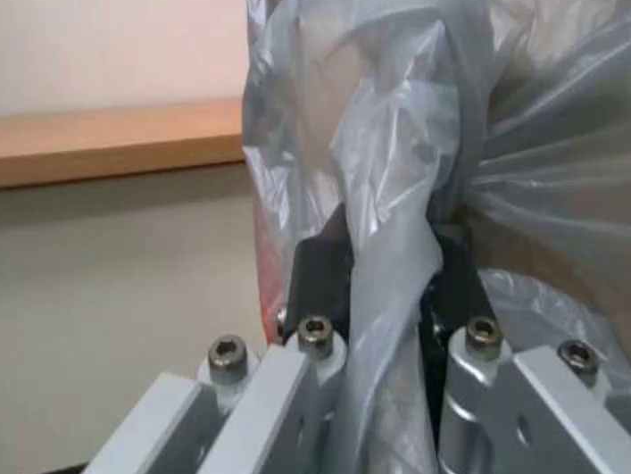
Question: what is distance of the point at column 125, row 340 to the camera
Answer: about 11.2 inches

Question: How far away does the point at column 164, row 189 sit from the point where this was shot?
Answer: about 10.2 inches

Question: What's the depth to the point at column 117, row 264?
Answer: about 10.6 inches

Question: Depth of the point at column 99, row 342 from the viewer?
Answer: about 11.1 inches

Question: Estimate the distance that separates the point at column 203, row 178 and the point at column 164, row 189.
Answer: about 0.9 inches

